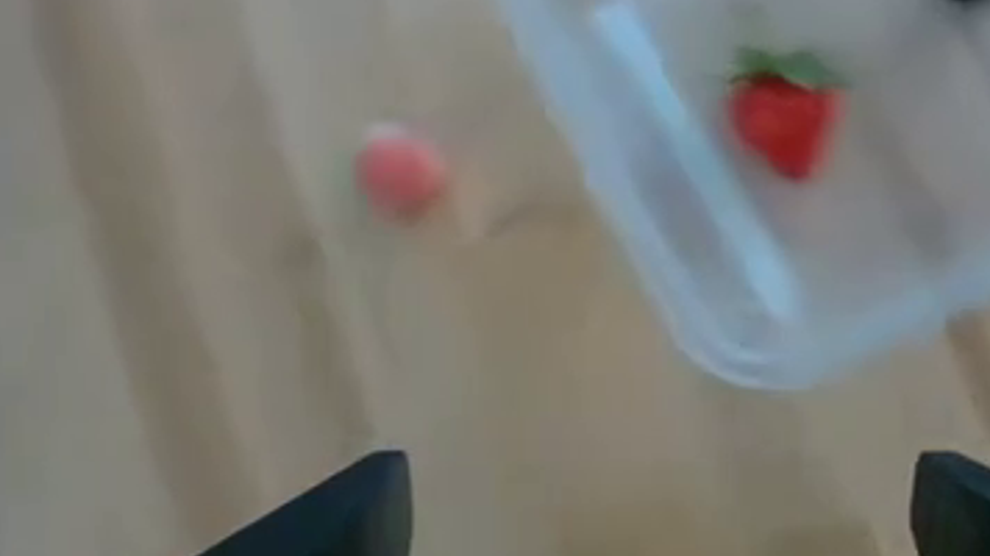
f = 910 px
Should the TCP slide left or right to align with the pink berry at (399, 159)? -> left
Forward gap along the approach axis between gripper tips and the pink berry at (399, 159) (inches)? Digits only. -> 7
